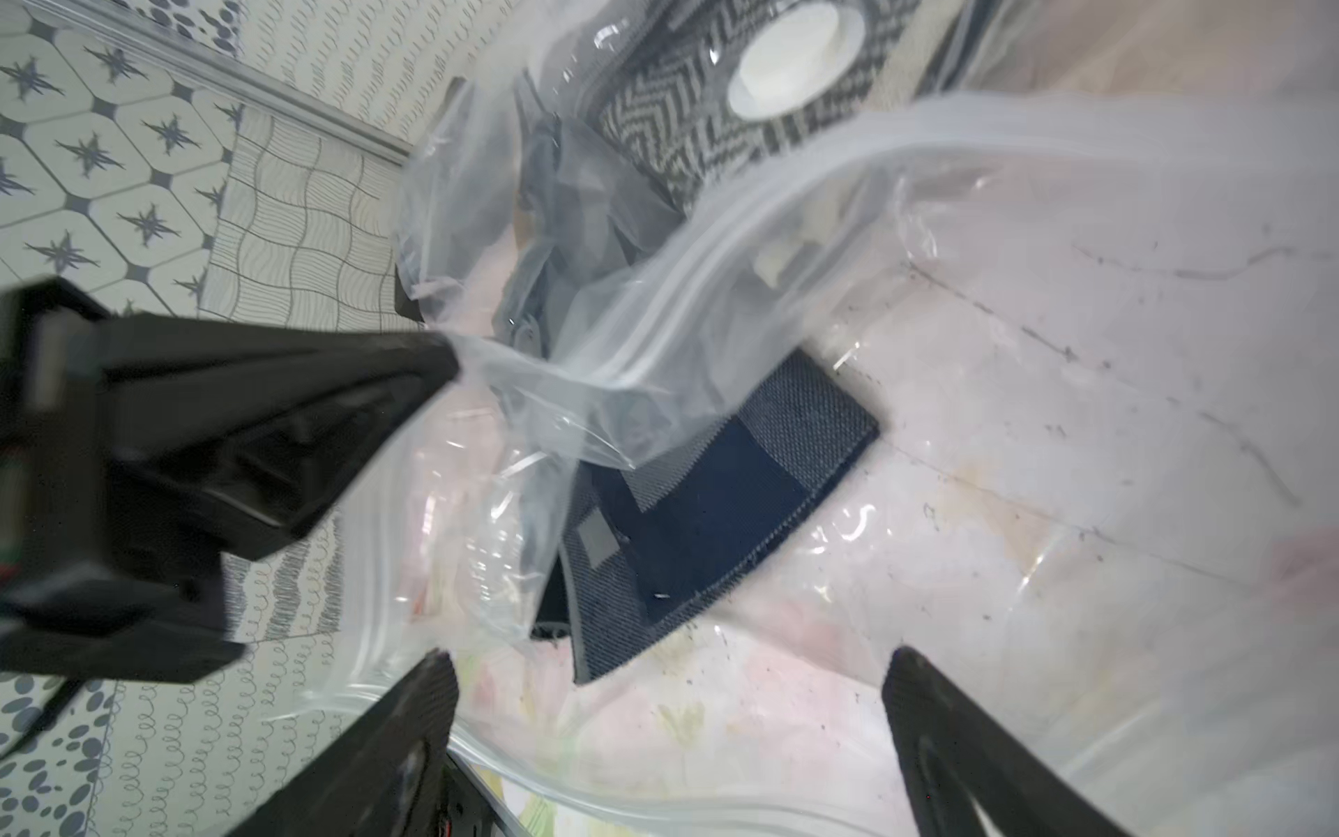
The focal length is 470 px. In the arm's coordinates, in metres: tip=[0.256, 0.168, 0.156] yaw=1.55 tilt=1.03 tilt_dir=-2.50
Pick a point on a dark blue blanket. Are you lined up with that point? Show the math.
Dark blue blanket: at (724, 494)
Spot straight below the gripper: (913, 619)
Gap right in the picture ≈ -0.075 m
Gap up in the picture ≈ 0.050 m
Picture right, in the arm's axes = (cos(yaw), sin(yaw)) = (cos(1.55), sin(1.55)) = (0.021, 1.000)
Picture up, in the arm's axes = (-sin(yaw), cos(yaw)) = (-1.000, 0.021)
Move = gap right · picture right + gap up · picture up = -0.075 · (0.021, 1.000) + 0.050 · (-1.000, 0.021) = (-0.052, -0.074) m
Goal = tip + move = (0.256, 0.168) + (-0.052, -0.074) = (0.204, 0.094) m
Length of the move = √((-0.052)² + (-0.074)²) = 0.090 m
Lined up (within 0.02 m)? 0.090 ≥ 0.02, so no
